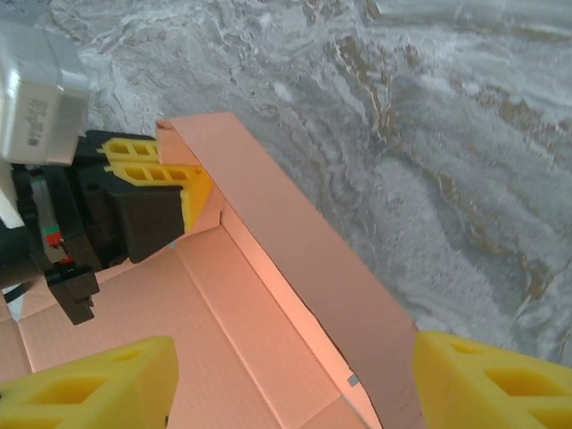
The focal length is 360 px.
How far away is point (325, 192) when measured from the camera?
343 mm

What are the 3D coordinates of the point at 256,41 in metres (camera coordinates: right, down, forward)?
(-0.035, -0.204, 0.427)

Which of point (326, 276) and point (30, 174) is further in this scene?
point (30, 174)

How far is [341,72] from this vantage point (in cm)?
38.4

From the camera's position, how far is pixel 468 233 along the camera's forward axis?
300mm

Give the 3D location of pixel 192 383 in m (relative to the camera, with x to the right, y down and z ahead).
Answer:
(-0.055, 0.099, 0.212)

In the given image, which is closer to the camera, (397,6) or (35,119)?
(35,119)

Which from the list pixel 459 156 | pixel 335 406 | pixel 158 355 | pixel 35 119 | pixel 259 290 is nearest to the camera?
pixel 158 355

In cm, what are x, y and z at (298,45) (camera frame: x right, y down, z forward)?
(1.4, -19.2, 41.0)

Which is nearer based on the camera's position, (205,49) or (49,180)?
(49,180)

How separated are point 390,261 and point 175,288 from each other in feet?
0.575

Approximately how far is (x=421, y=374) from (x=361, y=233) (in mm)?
237

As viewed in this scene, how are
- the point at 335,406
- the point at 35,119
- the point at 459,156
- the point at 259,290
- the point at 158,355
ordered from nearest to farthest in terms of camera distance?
the point at 158,355
the point at 35,119
the point at 335,406
the point at 259,290
the point at 459,156

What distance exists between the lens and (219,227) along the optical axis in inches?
10.79

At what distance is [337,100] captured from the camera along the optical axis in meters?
0.374

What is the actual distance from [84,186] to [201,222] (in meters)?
0.093

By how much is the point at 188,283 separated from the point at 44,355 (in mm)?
90

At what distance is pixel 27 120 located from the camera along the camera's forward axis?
0.428 feet

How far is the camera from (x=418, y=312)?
0.952ft

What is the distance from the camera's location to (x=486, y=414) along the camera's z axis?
0.060m

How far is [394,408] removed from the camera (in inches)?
4.80

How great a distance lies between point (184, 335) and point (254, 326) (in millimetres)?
44

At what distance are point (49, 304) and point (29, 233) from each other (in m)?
0.093
